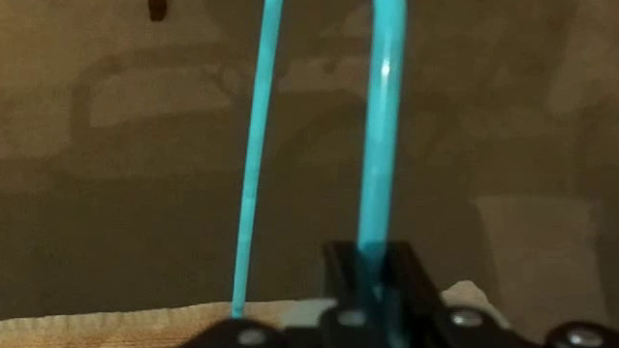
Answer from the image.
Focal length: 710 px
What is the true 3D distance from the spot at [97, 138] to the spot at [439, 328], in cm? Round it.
roughly 125 cm

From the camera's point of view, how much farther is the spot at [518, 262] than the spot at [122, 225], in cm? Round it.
roughly 19 cm

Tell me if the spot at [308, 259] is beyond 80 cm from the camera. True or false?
true

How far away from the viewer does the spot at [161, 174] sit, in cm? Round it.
roughly 132 cm

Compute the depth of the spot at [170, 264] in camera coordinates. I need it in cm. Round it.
roughly 129 cm

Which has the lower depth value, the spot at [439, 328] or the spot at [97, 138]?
the spot at [439, 328]

